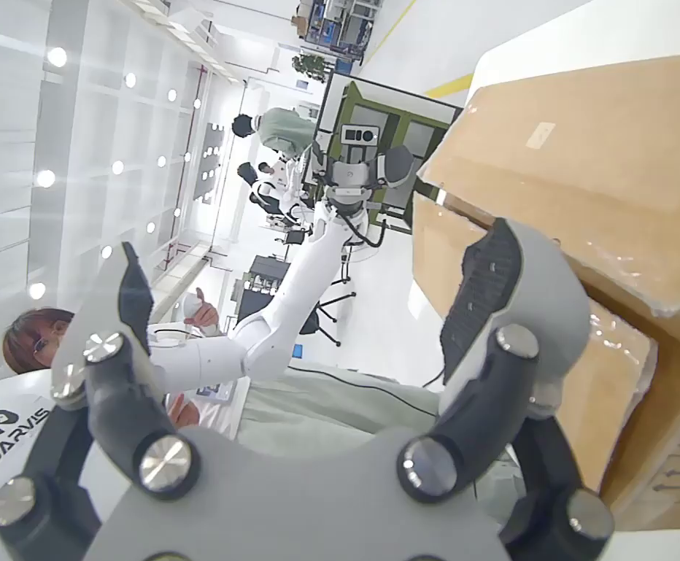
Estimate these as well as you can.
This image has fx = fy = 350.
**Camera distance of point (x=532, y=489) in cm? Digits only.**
7.6

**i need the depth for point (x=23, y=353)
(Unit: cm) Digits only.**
81.7

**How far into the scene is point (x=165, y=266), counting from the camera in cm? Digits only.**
618.6

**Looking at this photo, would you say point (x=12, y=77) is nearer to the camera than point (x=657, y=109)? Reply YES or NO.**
NO

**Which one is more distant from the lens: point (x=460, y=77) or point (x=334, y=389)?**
point (x=460, y=77)

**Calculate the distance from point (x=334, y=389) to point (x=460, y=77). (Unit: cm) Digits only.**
217.1

